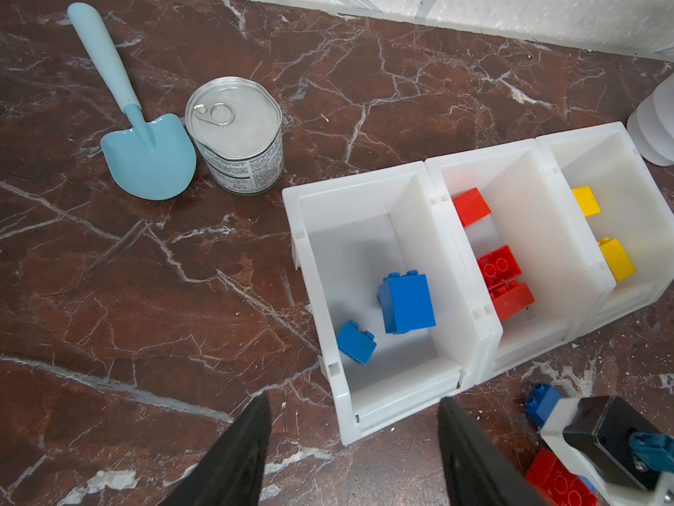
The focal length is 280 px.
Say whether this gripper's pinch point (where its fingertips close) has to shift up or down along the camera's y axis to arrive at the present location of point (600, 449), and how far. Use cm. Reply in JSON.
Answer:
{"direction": "down", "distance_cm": 5.5}

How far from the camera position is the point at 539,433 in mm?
266

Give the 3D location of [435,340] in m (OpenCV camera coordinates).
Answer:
(0.095, 0.078, 0.268)

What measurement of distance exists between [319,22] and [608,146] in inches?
14.50

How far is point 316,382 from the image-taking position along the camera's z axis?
10.01 inches

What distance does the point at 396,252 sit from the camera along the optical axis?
0.293m

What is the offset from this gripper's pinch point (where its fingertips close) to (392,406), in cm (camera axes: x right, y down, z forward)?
(3.8, 6.0, 12.3)

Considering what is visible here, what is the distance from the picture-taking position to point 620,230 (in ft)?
0.977

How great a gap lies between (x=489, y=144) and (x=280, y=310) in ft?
1.041

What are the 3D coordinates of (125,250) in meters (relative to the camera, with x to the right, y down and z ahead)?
(-0.186, -0.002, 0.263)

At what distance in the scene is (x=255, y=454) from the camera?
83 millimetres

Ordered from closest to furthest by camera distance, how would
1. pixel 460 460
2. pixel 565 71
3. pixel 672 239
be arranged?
pixel 460 460
pixel 672 239
pixel 565 71

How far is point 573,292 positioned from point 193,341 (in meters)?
0.340

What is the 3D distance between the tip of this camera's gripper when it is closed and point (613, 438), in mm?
176

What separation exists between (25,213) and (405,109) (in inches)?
15.30

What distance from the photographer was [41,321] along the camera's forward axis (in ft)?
0.792

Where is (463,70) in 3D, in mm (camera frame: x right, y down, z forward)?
(175, -235, 380)

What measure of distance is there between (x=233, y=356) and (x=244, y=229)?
0.109 metres

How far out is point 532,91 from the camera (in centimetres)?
38.9

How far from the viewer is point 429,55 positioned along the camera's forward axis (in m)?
0.378

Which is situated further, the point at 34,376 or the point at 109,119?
the point at 109,119

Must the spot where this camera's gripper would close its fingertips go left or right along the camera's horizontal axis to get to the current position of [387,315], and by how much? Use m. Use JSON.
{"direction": "right", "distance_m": 0.037}

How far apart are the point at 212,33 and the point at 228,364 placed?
1.129 ft

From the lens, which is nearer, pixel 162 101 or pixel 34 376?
pixel 34 376

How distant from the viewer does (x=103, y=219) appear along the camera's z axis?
268 mm

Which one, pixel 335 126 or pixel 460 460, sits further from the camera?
pixel 335 126

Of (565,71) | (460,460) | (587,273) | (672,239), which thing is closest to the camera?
(460,460)
